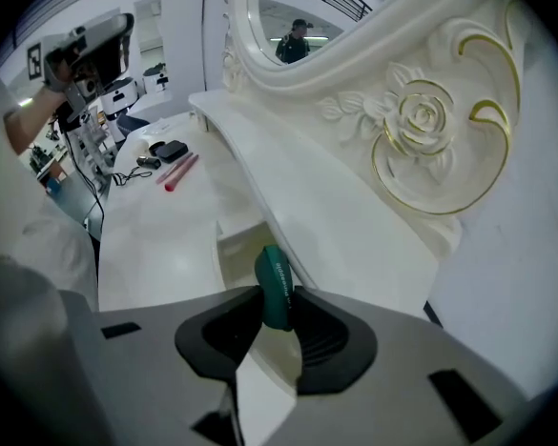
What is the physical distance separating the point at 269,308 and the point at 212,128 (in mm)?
470

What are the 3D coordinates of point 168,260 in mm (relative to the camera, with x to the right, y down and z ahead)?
(-152, 53, 169)

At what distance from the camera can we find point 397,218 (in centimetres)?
13.5

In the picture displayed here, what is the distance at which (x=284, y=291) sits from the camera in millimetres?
97

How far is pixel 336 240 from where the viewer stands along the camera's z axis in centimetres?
11.7

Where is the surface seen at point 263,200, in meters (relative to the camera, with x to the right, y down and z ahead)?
(-0.014, -0.021, 0.133)

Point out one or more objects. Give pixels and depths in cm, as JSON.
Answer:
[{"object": "black compact", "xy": [172, 150], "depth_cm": 27.6}, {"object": "dark green tube", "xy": [275, 282], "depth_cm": 9.9}, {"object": "small open drawer", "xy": [235, 252], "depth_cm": 15.8}]

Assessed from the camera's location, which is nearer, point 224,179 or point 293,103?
point 293,103

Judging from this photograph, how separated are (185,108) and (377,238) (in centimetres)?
128.4

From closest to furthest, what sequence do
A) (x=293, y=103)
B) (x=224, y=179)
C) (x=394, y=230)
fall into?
(x=394, y=230)
(x=293, y=103)
(x=224, y=179)

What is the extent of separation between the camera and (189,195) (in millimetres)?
230

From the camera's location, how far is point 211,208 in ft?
0.722

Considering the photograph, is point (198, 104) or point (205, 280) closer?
point (205, 280)

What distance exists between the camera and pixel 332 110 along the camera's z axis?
0.481 ft

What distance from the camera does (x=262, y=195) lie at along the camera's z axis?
13.5cm

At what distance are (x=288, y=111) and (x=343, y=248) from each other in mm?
237

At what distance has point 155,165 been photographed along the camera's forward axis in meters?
0.256

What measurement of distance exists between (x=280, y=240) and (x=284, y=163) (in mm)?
99
